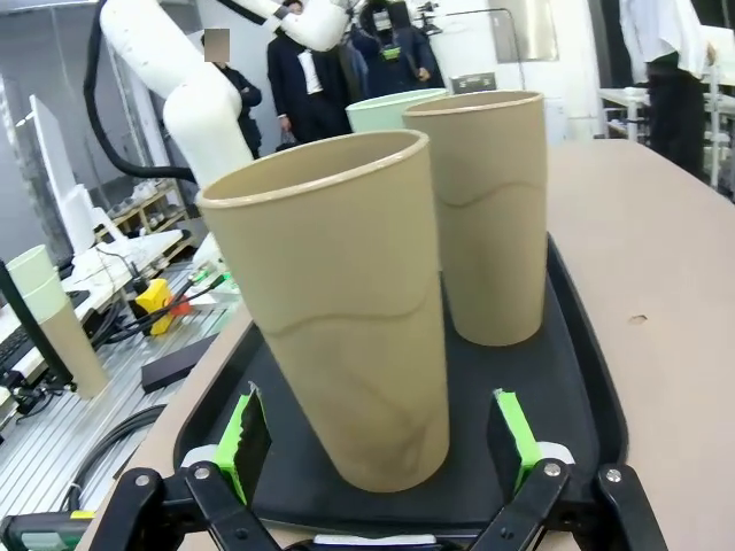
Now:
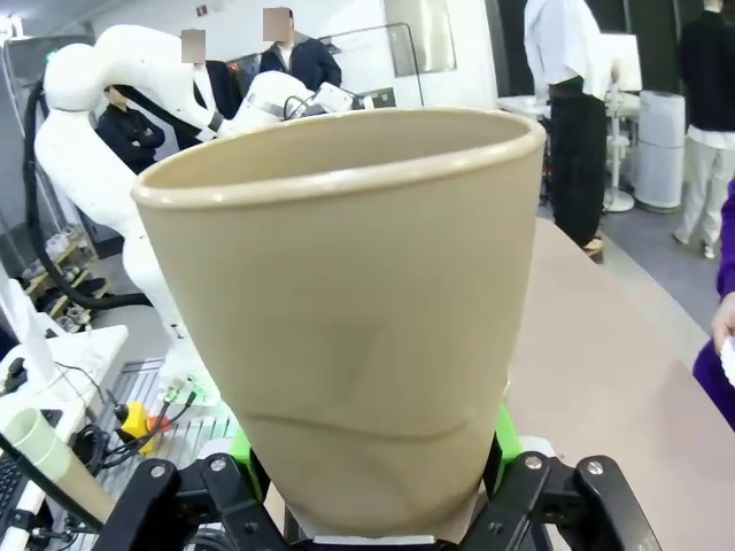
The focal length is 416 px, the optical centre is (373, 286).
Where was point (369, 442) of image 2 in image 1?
moved
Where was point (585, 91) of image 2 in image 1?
[680, 66]
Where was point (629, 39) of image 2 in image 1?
[727, 33]
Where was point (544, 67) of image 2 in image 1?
[641, 46]
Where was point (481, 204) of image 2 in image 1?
moved
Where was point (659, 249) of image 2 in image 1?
out of view
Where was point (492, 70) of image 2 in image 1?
[594, 64]
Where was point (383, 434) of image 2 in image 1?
moved
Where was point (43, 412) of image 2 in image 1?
[71, 292]
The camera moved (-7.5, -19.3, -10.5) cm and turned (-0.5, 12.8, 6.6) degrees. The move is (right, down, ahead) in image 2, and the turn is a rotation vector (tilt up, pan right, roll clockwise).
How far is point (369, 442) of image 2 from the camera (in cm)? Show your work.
Same point in image 1: it moved, so can't triangulate
Estimated depth ~ 7.8 cm
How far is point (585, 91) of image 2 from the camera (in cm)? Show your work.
Same point in image 1: (680, 66)
Lens distortion: too large to triangulate
Estimated depth ~ 166.3 cm
